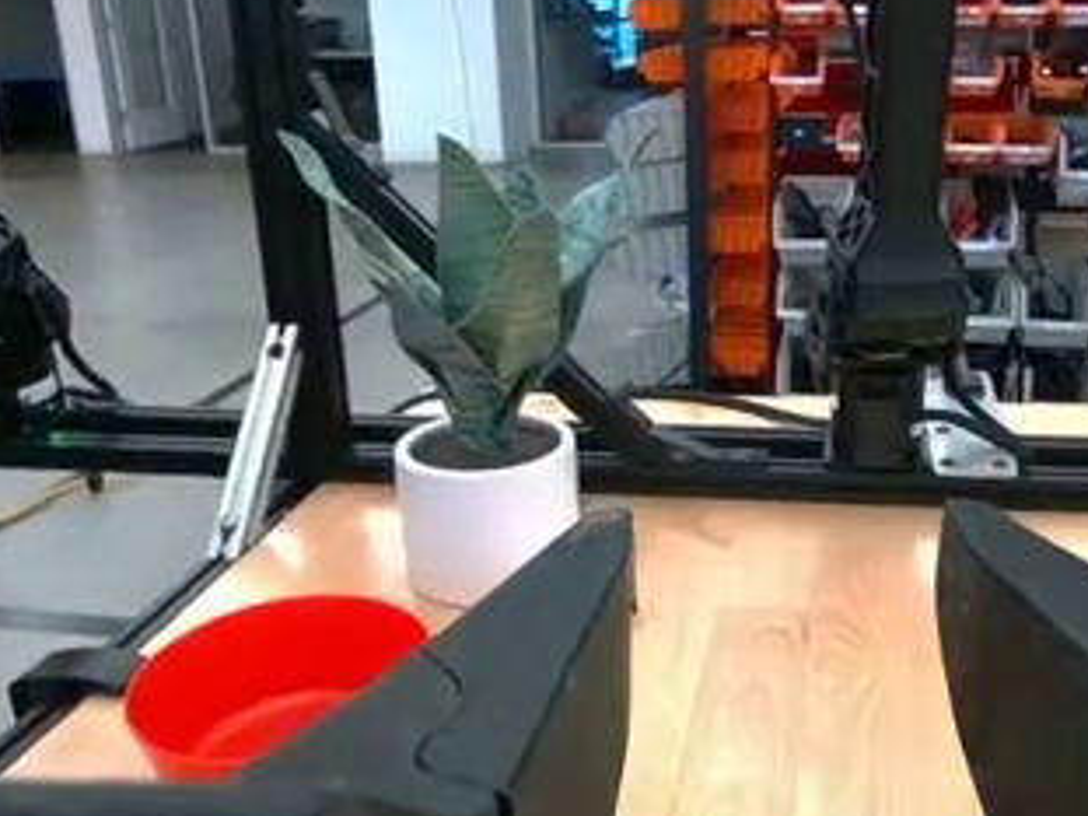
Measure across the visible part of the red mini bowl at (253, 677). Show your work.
Actual size ≈ 10.8 cm
Opposite edges: (140, 746), (377, 603)
Apparent size = sqrt((377 - 140)^2 + (746 - 603)^2) = 277 px
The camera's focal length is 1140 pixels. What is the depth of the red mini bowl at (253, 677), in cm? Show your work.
Distance from the camera = focal length * actual size / apparent size = 1140 * 10.8 / 277 = 44.4 cm
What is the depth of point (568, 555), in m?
0.09
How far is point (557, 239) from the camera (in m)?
0.53
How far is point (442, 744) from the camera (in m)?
0.06
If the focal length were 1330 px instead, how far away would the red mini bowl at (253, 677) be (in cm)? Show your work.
Distance from the camera = focal length * actual size / apparent size = 1330 * 10.8 / 277 = 51.9 cm
